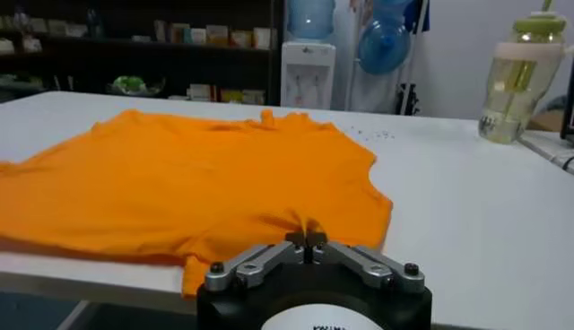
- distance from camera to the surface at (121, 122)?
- 0.613m
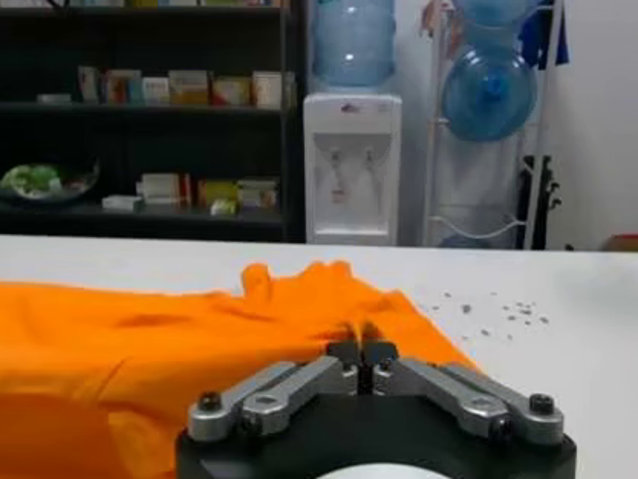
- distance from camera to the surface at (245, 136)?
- 1.919m
